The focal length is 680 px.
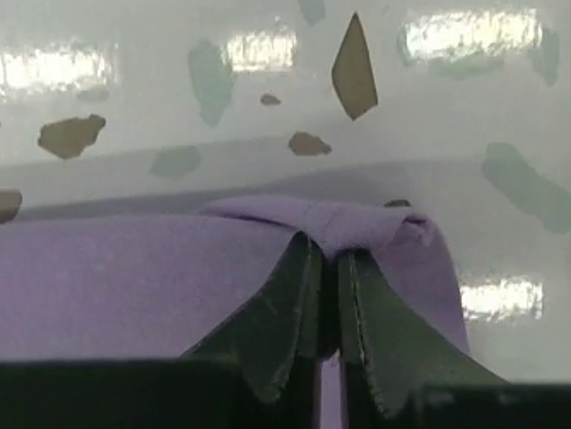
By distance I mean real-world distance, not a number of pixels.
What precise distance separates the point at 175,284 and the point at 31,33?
0.077 metres

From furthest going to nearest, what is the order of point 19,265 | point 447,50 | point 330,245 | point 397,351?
point 19,265
point 447,50
point 330,245
point 397,351

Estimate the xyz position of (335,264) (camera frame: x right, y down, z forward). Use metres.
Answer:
(0.010, 0.009, 0.130)

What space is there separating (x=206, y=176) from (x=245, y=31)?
0.041 metres

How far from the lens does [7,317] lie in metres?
0.198

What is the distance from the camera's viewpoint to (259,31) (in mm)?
175

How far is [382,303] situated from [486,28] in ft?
0.326

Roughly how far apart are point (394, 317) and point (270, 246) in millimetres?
88

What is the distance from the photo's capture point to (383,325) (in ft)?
0.304

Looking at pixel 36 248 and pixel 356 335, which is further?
pixel 36 248

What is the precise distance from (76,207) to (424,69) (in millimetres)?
103

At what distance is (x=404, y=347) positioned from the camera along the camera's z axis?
8.5cm

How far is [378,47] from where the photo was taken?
0.173 metres

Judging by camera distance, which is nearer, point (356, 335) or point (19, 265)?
point (356, 335)

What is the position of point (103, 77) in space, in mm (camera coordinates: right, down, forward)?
(-48, -37, 182)

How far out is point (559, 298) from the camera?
0.607 ft

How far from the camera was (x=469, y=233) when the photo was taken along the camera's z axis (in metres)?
0.183

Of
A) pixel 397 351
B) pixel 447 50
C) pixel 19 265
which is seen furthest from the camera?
pixel 19 265

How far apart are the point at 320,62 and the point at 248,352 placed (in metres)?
0.109

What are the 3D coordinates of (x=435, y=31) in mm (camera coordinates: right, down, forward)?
(39, -48, 171)

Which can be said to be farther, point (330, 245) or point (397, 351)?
point (330, 245)

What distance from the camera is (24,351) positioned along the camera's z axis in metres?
0.197

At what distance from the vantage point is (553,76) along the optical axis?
171 millimetres
